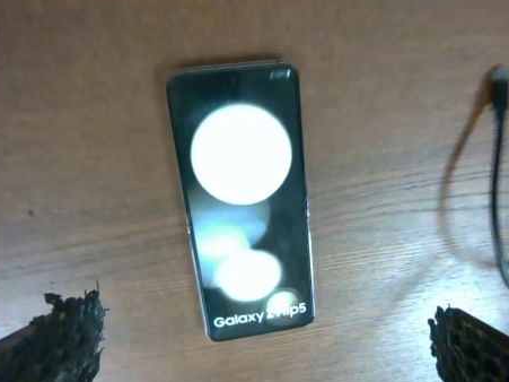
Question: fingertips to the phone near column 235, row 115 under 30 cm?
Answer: Yes.

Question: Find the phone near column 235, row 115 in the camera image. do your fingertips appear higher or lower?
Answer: Lower.

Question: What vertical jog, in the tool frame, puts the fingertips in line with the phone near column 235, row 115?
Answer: 2.3 cm up.

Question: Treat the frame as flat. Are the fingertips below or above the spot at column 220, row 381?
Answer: Above.

